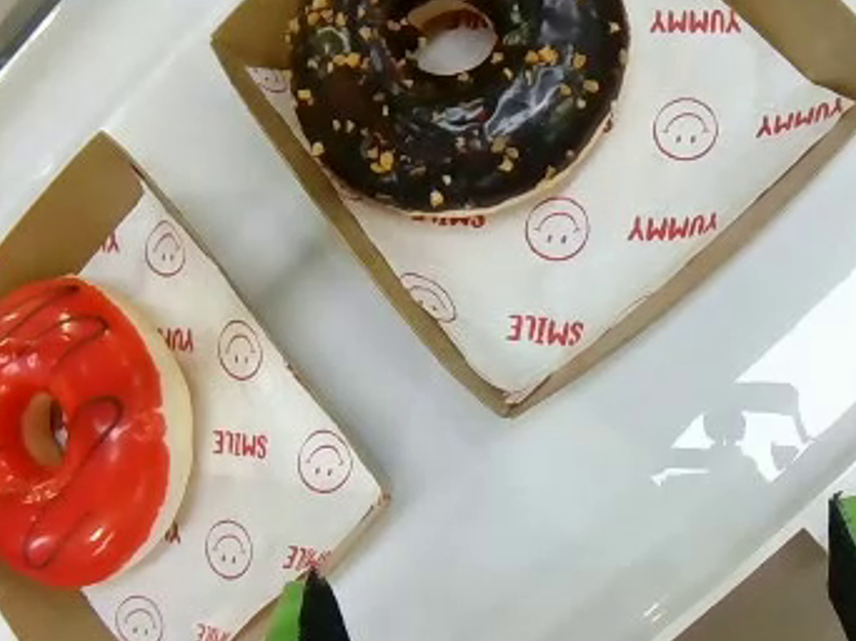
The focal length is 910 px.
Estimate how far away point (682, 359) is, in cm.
23.3
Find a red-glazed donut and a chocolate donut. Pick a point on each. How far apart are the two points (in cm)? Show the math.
Red-glazed donut: at (58, 344), depth ~ 24.6 cm
Chocolate donut: at (426, 143), depth ~ 22.7 cm
Offset across the image ~ 12.3 cm
Depth offset = 24.6 - 22.7 = 1.9 cm
Straight-line distance = sqrt(offset across the image**2 + depth offset**2) = sqrt(12.3**2 + 1.9**2) = 12.4 cm
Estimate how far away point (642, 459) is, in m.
0.232
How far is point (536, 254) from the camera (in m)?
0.242
